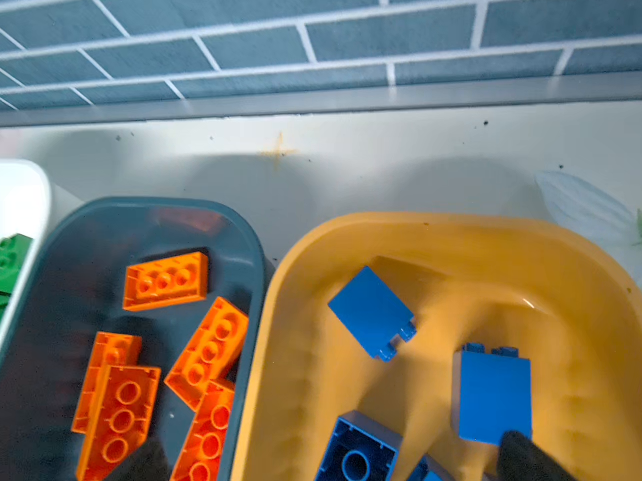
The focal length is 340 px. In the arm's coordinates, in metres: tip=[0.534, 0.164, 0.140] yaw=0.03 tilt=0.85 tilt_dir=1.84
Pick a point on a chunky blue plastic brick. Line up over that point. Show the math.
Chunky blue plastic brick: pixel (368, 306)
Going straight down, the gripper lands at: (367, 424)
Gap right in the image ~ 0.003 m
Gap up in the image ~ 0.056 m
Image right, in the arm's axes = (cos(yaw), sin(yaw)) = (cos(0.03), sin(0.03)) = (1.000, 0.030)
Image up, in the arm's axes = (-sin(yaw), cos(yaw)) = (-0.030, 1.000)
Move = gap right * image right + gap up * image up = 0.003 * (1.000, 0.030) + 0.056 * (-0.030, 1.000) = (0.001, 0.056) m
Goal = tip + move = (0.534, 0.164) + (0.001, 0.056) = (0.535, 0.220) m
Length of the move = sqrt(0.001**2 + 0.056**2) = 0.056 m
Lined up already (within 0.02 m)? 0.056 >= 0.02, so no
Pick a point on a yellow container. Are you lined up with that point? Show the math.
Yellow container: pixel (498, 281)
Going straight down, the gripper lands at: (367, 424)
Gap right in the image ~ 0.076 m
Gap up in the image ~ 0.071 m
Image right, in the arm's axes = (cos(yaw), sin(yaw)) = (cos(0.03), sin(0.03)) = (1.000, 0.030)
Image up, in the arm's axes = (-sin(yaw), cos(yaw)) = (-0.030, 1.000)
Move = gap right * image right + gap up * image up = 0.076 * (1.000, 0.030) + 0.071 * (-0.030, 1.000) = (0.074, 0.073) m
Goal = tip + move = (0.534, 0.164) + (0.074, 0.073) = (0.608, 0.237) m
Length of the move = sqrt(0.074**2 + 0.073**2) = 0.104 m
Lined up (within 0.02 m)? 0.104 >= 0.02, so no
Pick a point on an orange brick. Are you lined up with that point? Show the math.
Orange brick: pixel (167, 281)
Going straight down, the gripper lands at: (367, 424)
Gap right in the image ~ -0.152 m
Gap up in the image ~ 0.089 m
Image right, in the arm's axes = (cos(yaw), sin(yaw)) = (cos(0.03), sin(0.03)) = (1.000, 0.030)
Image up, in the arm's axes = (-sin(yaw), cos(yaw)) = (-0.030, 1.000)
Move = gap right * image right + gap up * image up = -0.152 * (1.000, 0.030) + 0.089 * (-0.030, 1.000) = (-0.155, 0.084) m
Goal = tip + move = (0.534, 0.164) + (-0.155, 0.084) = (0.379, 0.248) m
Length of the move = sqrt((-0.155)**2 + 0.084**2) = 0.176 m
Lined up (within 0.02 m)? 0.176 >= 0.02, so no
